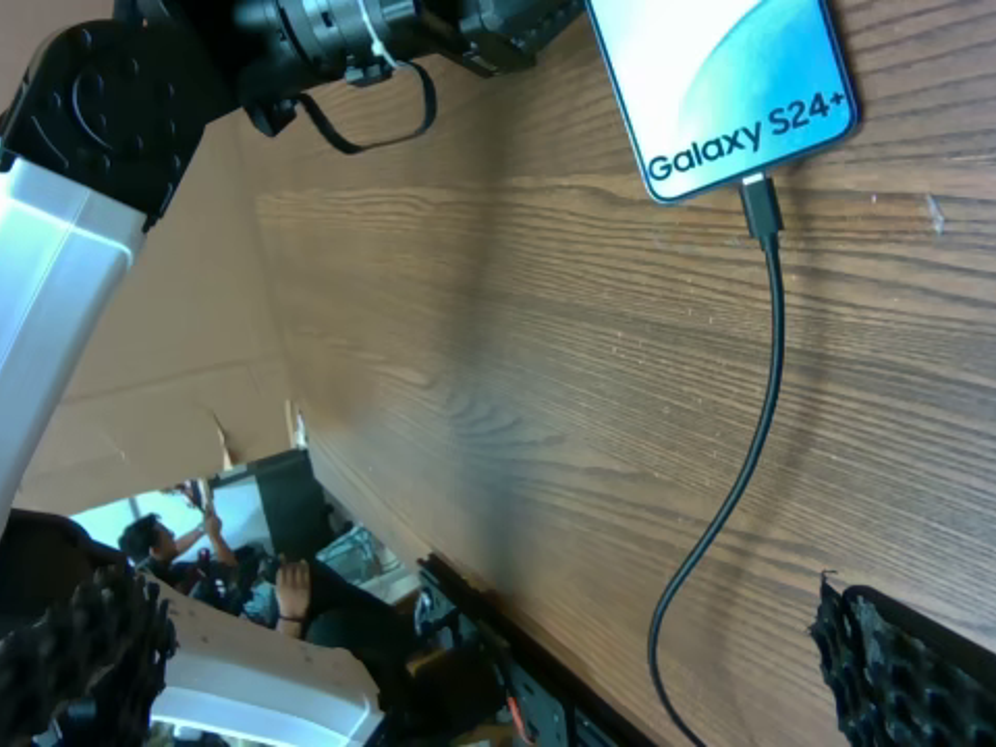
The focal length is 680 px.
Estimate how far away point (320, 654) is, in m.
0.454
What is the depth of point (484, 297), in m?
0.477
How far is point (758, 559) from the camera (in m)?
0.328
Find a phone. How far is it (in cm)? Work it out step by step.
Location: (727, 65)
Opposite edges: (621, 104), (834, 35)
Span in pixels = sqrt((834 - 621)**2 + (104 - 35)**2) = 224 px
Physical span ~ 7.6 cm
Distance from the camera = focal length * physical span / span in pixels = 680 * 7.6 / 224 = 23.1 cm
